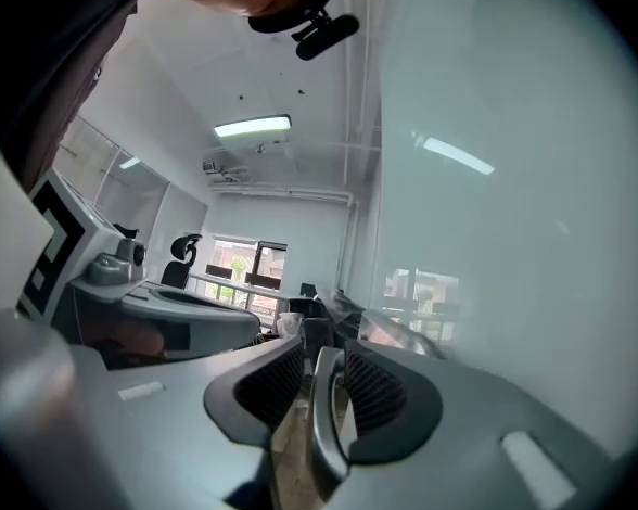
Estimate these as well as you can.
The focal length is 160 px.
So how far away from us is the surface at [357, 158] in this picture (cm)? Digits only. 304.2
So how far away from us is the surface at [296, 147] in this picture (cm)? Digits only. 315.0
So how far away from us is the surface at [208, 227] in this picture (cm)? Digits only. 396.4
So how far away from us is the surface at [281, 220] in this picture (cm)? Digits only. 380.2
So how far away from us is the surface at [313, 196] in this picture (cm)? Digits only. 356.0
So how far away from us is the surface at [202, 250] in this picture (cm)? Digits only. 380.7
